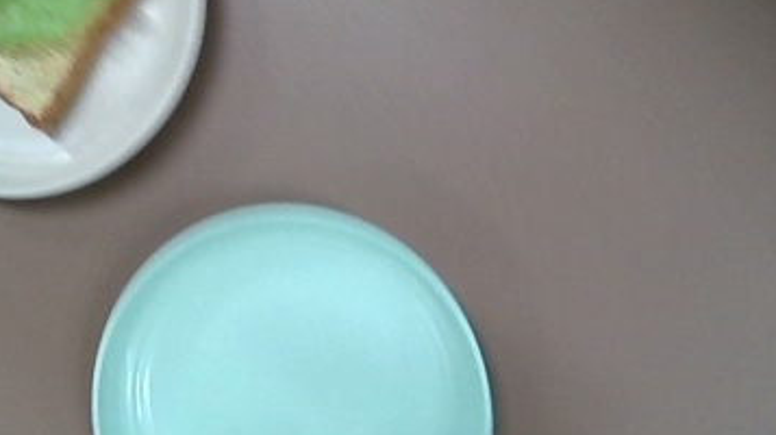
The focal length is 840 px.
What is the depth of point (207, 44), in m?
0.439
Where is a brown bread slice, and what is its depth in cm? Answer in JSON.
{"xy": [35, 81], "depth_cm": 42.9}
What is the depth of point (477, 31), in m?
0.422
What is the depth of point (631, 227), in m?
0.414
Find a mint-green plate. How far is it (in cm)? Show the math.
Pixel: (292, 409)
Opposite edges: (94, 412), (490, 412)
Span in the image = 490 − 94 = 396 px
Actual span ≈ 19.7 cm
Distance = focal length × actual span ÷ span in the image = 840 × 19.7 ÷ 396 = 41.8 cm
